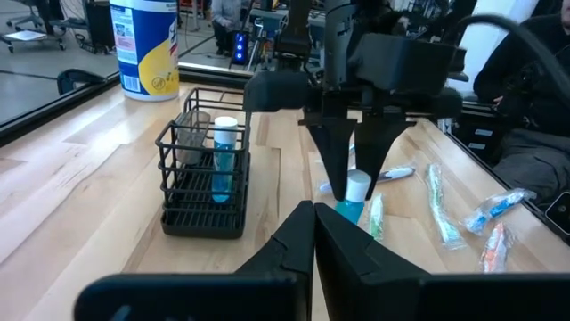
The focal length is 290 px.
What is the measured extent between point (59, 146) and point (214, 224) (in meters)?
0.282

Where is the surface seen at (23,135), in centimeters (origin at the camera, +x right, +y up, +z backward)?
(-39.0, 4.1, -42.1)

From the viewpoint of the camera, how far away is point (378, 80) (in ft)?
0.625

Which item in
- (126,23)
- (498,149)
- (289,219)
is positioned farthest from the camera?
(498,149)

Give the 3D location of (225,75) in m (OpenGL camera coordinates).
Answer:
(-0.169, 0.242, -0.789)

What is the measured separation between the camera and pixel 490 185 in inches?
19.44

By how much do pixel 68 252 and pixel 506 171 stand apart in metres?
1.212

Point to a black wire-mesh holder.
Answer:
(205, 182)

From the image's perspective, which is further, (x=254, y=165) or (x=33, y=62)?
(x=33, y=62)

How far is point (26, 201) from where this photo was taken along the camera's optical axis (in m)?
0.316

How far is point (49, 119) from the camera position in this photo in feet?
1.535

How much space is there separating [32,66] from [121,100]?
3.440m

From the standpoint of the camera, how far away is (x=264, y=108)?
8.79 inches

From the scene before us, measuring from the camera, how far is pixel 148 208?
33.5 centimetres

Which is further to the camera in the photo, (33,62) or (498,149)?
(33,62)

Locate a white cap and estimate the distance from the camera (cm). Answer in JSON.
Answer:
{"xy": [226, 123], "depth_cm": 30.6}

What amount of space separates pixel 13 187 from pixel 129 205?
0.442ft

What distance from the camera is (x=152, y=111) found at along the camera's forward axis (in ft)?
1.834

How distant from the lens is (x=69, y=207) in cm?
31.9
